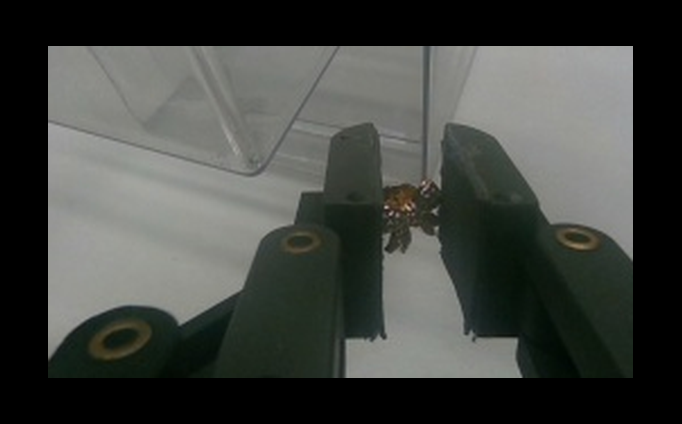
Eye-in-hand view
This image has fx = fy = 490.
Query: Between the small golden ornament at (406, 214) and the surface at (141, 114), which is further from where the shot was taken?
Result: surface at (141, 114)
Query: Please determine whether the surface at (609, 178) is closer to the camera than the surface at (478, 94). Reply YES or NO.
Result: YES
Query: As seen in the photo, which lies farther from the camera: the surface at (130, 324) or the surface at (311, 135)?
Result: surface at (311, 135)
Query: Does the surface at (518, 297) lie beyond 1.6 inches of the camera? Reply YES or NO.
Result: YES
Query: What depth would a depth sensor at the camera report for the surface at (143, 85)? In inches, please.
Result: 10.8
